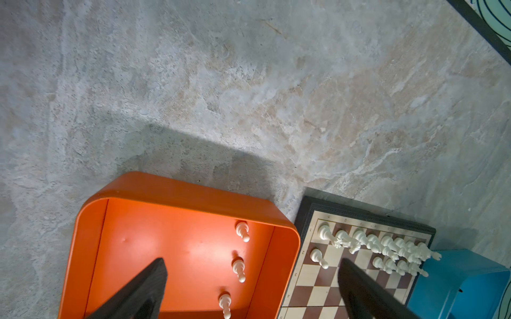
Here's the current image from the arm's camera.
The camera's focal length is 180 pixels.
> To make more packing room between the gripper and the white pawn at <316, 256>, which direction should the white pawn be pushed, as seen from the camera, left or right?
Right.
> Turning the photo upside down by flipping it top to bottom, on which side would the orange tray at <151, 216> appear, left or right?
Left.
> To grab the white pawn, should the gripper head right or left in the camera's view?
Right.
